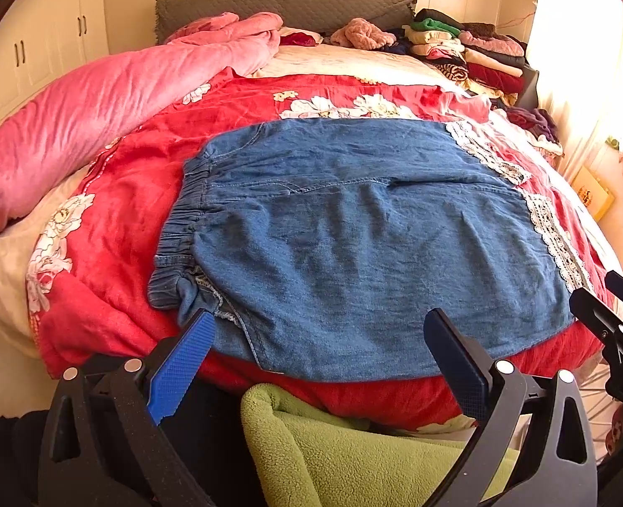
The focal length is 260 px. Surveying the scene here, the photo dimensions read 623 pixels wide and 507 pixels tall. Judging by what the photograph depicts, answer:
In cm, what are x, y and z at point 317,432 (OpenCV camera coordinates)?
(0.3, 11.6, 13.7)

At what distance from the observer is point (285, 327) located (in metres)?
0.17

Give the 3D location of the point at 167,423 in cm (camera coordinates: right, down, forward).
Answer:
(-9.7, 11.5, 12.4)

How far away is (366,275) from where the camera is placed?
0.21 meters

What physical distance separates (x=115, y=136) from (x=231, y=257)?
0.45 m

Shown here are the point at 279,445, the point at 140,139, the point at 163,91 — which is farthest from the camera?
the point at 163,91

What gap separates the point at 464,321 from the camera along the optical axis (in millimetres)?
185

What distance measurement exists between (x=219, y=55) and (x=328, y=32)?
4.776 ft

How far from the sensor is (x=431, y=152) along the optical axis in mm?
342

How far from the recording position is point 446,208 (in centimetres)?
25.2

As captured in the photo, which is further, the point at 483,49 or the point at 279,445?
the point at 483,49

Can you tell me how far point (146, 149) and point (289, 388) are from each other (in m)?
0.39

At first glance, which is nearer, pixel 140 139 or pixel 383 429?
pixel 383 429

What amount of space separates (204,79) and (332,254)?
60.4 cm

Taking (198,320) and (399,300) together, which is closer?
(198,320)

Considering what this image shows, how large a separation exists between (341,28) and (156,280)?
213.3cm

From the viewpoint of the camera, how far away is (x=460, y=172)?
28.5 cm

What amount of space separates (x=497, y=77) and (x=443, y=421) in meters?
2.04

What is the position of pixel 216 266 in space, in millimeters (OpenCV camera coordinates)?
(-70, 10, 182)

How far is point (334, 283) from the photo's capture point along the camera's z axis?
0.659 feet

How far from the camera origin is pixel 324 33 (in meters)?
1.42

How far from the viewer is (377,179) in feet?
0.85

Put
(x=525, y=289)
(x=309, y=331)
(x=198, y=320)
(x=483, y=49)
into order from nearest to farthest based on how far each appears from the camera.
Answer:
1. (x=198, y=320)
2. (x=309, y=331)
3. (x=525, y=289)
4. (x=483, y=49)
